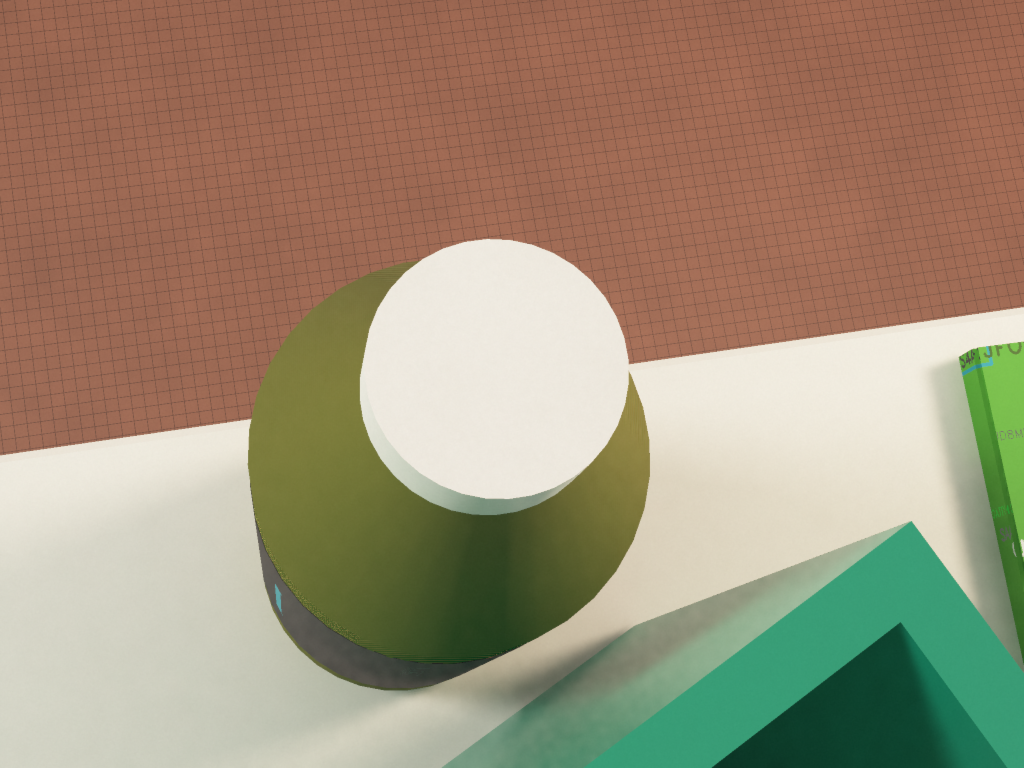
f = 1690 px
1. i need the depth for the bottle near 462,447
19 centimetres
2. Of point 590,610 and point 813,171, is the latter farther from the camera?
Yes
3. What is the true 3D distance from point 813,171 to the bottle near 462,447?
102 centimetres
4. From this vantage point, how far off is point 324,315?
24 centimetres
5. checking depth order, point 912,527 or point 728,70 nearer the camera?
Point 912,527
